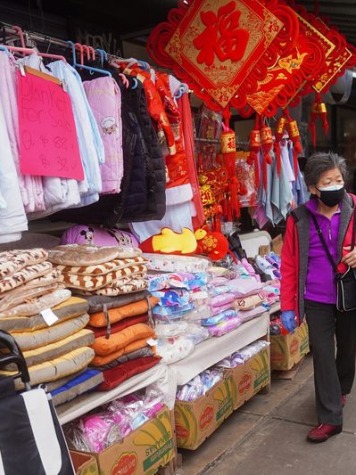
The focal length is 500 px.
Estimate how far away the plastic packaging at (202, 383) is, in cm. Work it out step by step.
Endpoints: (179, 400), (221, 370)
True size ≈ 35.4 cm
Apparent size = √((221 − 179)² + (400 − 370)²) = 52 px
Distance = focal length × true size / apparent size = 500 × 35.4 / 52 = 340.4 cm
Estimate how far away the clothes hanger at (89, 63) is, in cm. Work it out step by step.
Endpoints: (71, 62), (109, 62)
True size ≈ 24.3 cm
Apparent size = 109 − 71 = 38 px
Distance = focal length × true size / apparent size = 500 × 24.3 / 38 = 319.7 cm
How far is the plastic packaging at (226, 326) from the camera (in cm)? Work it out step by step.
Endpoints: (209, 334), (241, 319)
True size ≈ 25.2 cm
Apparent size = √((241 − 209)² + (334 − 319)²) = 35 px
Distance = focal length × true size / apparent size = 500 × 25.2 / 35 = 360.0 cm
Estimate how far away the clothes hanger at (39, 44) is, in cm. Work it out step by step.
Endpoints: (2, 37), (66, 57)
True size ≈ 37.6 cm
Apparent size = √((66 − 2)² + (57 − 37)²) = 67 px
Distance = focal length × true size / apparent size = 500 × 37.6 / 67 = 280.6 cm
